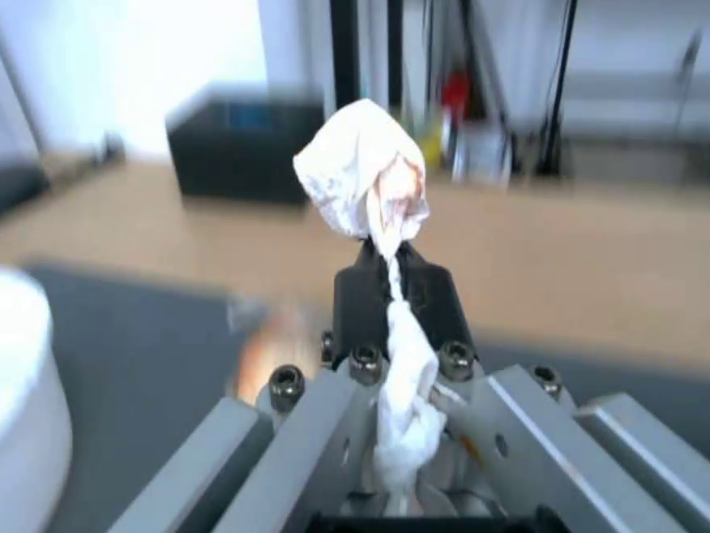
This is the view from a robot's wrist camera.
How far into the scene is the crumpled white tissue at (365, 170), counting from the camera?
0.132 m

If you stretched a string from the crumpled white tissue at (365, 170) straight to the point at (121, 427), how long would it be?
0.314 m

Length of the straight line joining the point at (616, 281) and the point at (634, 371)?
0.104 m

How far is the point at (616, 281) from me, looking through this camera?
0.420 m

